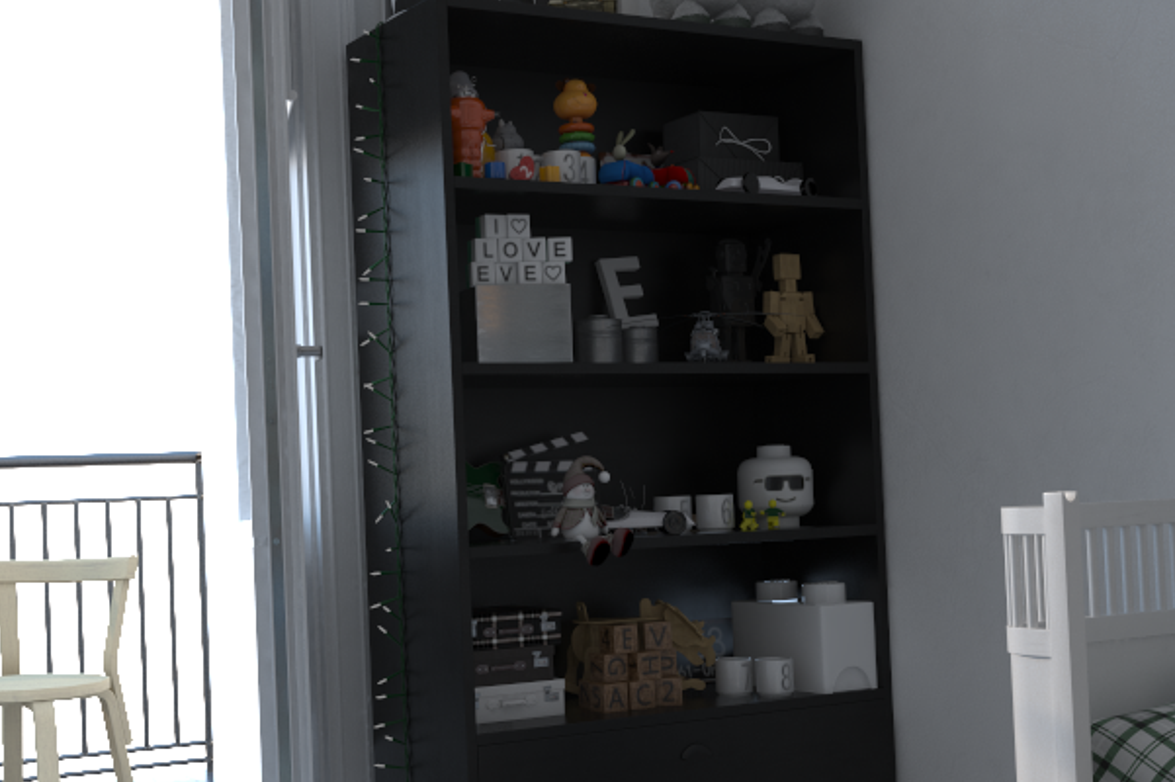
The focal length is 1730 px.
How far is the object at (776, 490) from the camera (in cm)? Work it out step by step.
Edges: (775, 444), (775, 527)
Actual size ~ 15.9 cm
Size in the image = 527 - 444 = 83 px
Depth = focal length * actual size / size in the image = 1730 * 15.9 / 83 = 331.4 cm
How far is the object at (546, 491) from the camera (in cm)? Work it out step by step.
Edges: (503, 480), (610, 480)
Actual size ~ 19.7 cm
Size in the image = 610 - 503 = 107 px
Depth = focal length * actual size / size in the image = 1730 * 19.7 / 107 = 318.5 cm
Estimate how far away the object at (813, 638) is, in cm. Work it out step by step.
Edges: (733, 638), (874, 638)
Actual size ~ 26.9 cm
Size in the image = 874 - 733 = 141 px
Depth = focal length * actual size / size in the image = 1730 * 26.9 / 141 = 330.0 cm
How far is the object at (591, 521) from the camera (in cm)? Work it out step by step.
Edges: (578, 457), (619, 556)
Actual size ~ 18.1 cm
Size in the image = sqrt((619 - 578)**2 + (556 - 457)**2) = 107 px
Depth = focal length * actual size / size in the image = 1730 * 18.1 / 107 = 292.6 cm
